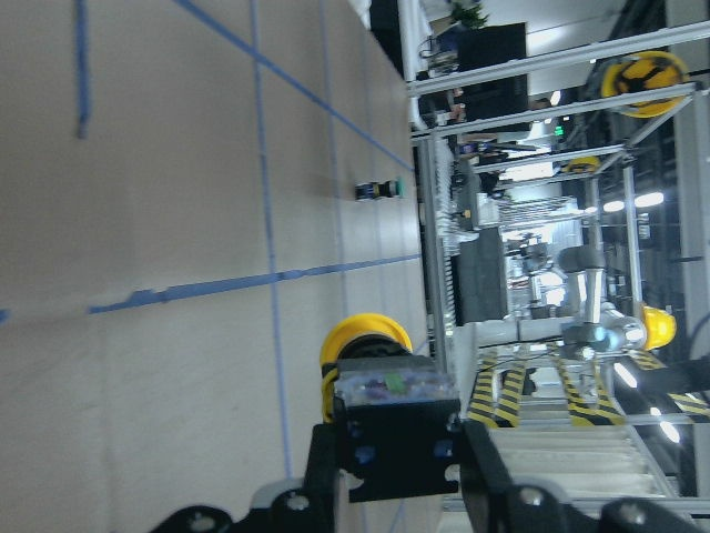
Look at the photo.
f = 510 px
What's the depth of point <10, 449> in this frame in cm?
25.5 cm
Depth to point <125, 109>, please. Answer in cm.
35.7 cm
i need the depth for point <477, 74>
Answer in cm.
140.8 cm
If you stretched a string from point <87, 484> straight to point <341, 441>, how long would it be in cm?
23.1 cm
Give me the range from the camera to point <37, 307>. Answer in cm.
27.7 cm
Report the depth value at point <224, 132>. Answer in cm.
48.3 cm
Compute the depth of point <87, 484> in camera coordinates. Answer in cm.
29.8 cm
